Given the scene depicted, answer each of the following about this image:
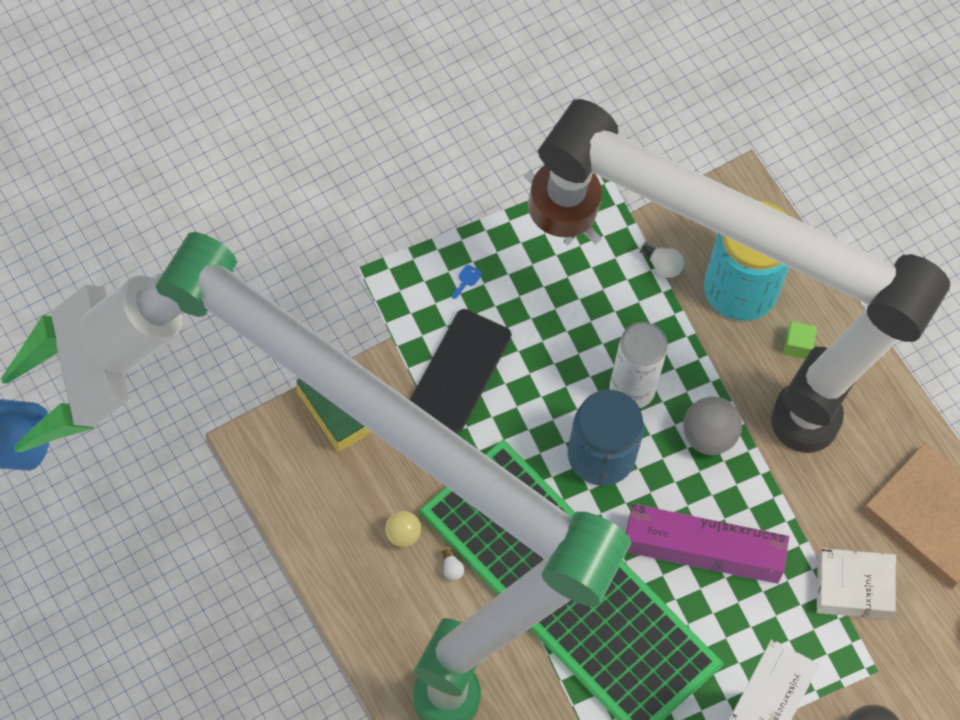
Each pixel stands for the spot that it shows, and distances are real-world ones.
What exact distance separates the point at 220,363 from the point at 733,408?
3.332ft

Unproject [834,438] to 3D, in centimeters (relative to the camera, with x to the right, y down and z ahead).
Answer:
(40.8, 9.0, 284.0)

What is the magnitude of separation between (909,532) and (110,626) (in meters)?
1.184

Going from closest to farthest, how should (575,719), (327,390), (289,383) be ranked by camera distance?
(327,390) → (575,719) → (289,383)

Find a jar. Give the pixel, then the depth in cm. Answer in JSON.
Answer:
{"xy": [605, 437], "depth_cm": 272.3}

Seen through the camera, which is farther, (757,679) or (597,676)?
(597,676)

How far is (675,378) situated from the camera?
2.875 metres

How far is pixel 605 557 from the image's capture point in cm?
209.7

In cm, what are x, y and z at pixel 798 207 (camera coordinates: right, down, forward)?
(47.9, -23.0, 371.4)

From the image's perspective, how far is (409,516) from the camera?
9.034 ft

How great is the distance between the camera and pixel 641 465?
2.829m

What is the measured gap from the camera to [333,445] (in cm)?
282.0

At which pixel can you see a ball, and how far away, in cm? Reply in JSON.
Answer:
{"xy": [712, 425], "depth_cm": 278.3}

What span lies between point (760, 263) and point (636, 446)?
0.822 ft

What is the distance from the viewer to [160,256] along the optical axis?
363.4cm

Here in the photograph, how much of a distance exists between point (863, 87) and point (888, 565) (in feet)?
4.052

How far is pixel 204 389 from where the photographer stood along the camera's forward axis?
355.2cm

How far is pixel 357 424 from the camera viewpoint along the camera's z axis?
2.797 m

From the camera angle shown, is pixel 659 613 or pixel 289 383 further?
pixel 289 383
